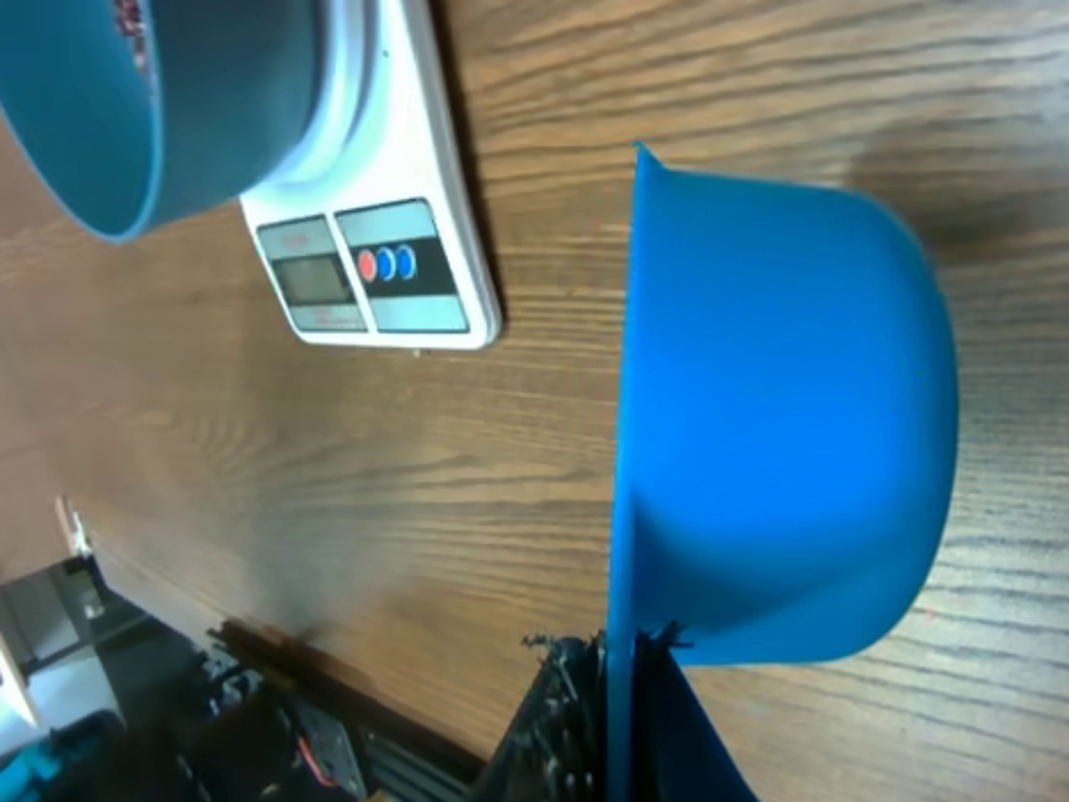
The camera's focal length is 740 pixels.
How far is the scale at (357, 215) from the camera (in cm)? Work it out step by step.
True size ≈ 12.3 cm
Edges: (322, 51), (391, 347)
Size in pixels = sqrt((391 - 322)^2 + (347 - 51)^2) = 304 px
Distance from the camera = focal length * true size / size in pixels = 740 * 12.3 / 304 = 29.9 cm
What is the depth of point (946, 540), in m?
0.21
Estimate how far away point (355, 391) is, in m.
0.39
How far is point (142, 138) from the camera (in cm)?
31.1
